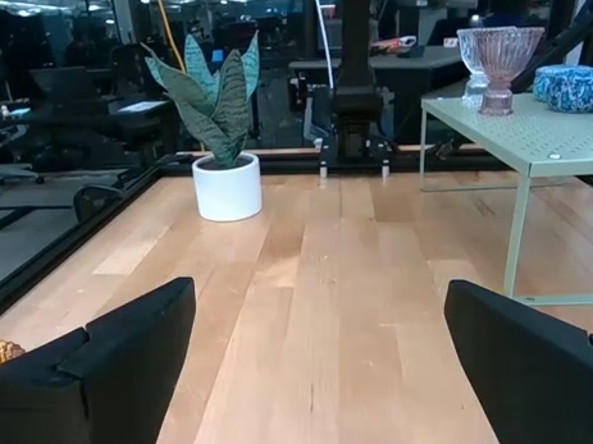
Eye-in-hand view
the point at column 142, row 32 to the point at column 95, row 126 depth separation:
0.9 m
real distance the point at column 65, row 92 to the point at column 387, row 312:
2.4 m
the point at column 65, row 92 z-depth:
2.2 m
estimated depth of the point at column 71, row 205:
3.0 m
